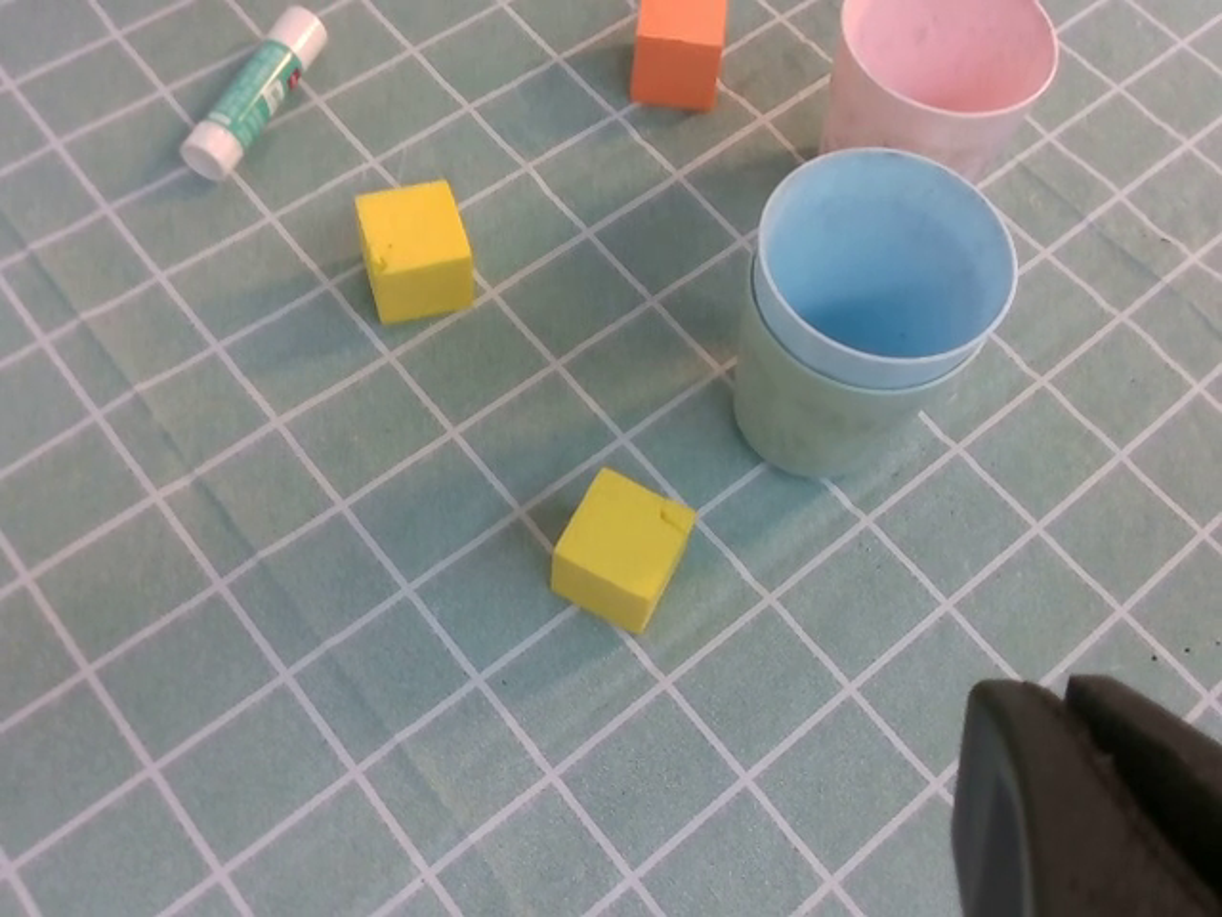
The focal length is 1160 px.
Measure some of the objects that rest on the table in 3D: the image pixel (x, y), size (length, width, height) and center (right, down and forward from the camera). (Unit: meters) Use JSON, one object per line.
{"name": "yellow cube", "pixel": [619, 553], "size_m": [0.038, 0.036, 0.037], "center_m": [0.003, 0.034, 0.387]}
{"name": "light green cup", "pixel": [804, 423], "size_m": [0.069, 0.025, 0.075], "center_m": [0.070, -0.013, 0.394]}
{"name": "yellow cube", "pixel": [417, 251], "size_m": [0.037, 0.035, 0.038], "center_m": [-0.073, -0.074, 0.434]}

